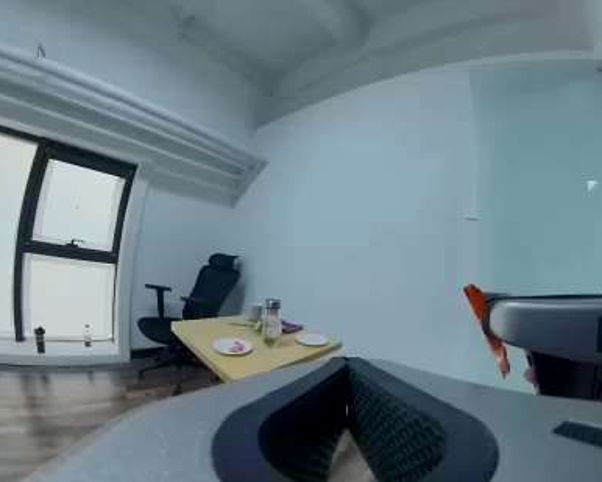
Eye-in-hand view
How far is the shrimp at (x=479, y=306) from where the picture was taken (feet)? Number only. 0.4
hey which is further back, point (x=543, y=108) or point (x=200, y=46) point (x=200, y=46)
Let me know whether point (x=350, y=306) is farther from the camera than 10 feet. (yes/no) No.
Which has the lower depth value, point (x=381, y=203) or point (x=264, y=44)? point (x=381, y=203)
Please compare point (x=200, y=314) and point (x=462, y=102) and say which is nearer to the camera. point (x=462, y=102)
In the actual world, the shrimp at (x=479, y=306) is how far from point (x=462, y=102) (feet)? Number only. 5.4
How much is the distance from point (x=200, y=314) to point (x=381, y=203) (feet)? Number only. 5.1
